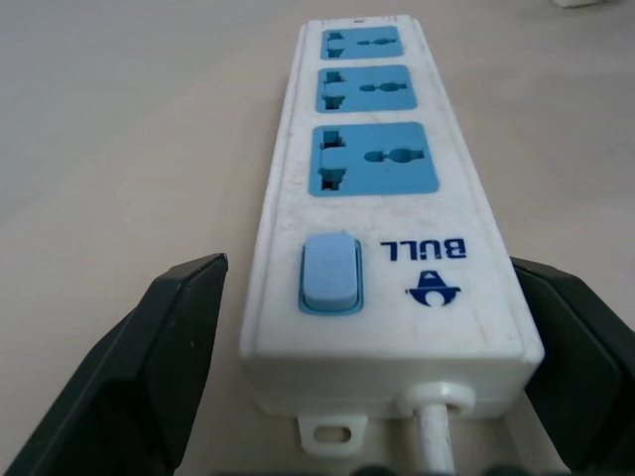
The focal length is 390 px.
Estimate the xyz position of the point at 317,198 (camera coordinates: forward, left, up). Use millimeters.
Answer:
(98, 0, 10)

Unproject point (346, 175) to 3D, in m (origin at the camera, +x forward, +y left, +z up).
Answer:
(0.103, -0.008, 0.017)

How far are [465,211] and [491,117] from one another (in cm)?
11.2

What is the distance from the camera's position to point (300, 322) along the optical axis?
0.073 meters

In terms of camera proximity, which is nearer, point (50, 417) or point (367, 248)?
point (50, 417)

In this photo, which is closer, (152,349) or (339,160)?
(152,349)

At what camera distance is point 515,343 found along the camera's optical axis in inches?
2.65

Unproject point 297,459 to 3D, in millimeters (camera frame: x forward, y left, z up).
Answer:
(90, 5, -51)

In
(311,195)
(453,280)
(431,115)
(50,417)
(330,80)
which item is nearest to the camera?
(50,417)

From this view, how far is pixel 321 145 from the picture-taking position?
116 mm

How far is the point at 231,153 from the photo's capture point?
0.176 meters

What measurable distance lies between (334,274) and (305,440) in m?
0.041

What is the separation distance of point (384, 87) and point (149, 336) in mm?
114

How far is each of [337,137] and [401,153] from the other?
0.067 ft

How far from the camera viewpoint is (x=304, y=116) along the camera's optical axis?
126mm

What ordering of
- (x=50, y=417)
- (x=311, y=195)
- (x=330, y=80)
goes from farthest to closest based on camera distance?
1. (x=330, y=80)
2. (x=311, y=195)
3. (x=50, y=417)

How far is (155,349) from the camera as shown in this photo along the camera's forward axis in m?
0.062

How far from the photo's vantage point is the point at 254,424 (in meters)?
0.095

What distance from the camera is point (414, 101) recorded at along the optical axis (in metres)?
0.126

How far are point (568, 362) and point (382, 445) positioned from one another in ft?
0.149

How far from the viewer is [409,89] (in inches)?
5.18

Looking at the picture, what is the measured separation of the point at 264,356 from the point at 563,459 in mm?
58

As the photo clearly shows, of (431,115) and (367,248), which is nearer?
(367,248)
